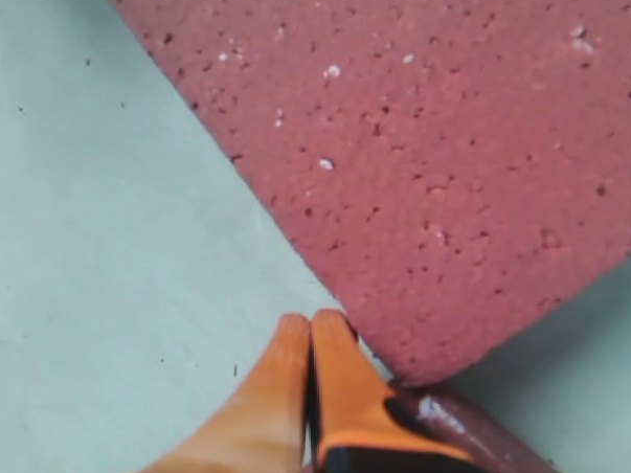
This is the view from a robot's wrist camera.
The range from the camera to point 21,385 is 0.183 m.
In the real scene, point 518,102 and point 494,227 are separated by 0.026 m, point to point.
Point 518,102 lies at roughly 0.102 m from the camera.
